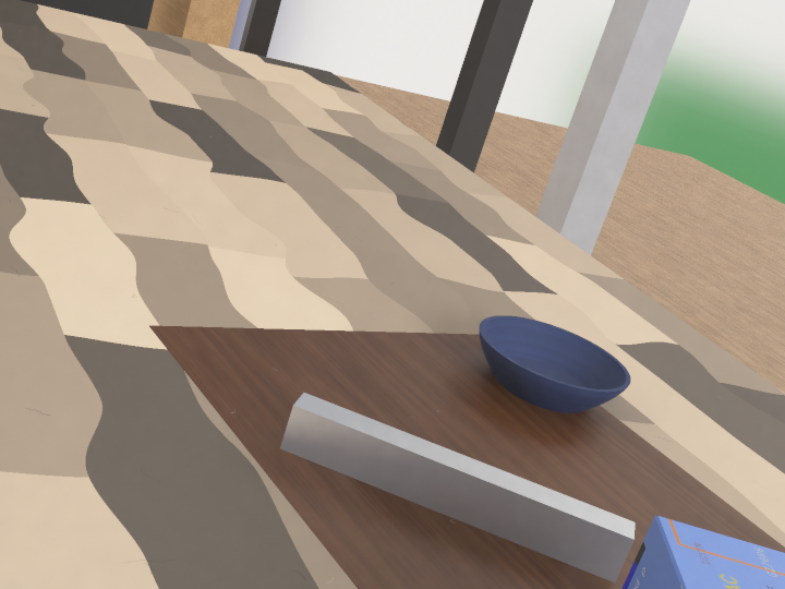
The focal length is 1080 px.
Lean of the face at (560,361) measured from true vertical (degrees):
41 deg
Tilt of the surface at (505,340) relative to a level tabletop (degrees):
52 deg
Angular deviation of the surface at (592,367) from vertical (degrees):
36 deg
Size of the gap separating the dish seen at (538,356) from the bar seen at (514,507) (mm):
116 mm
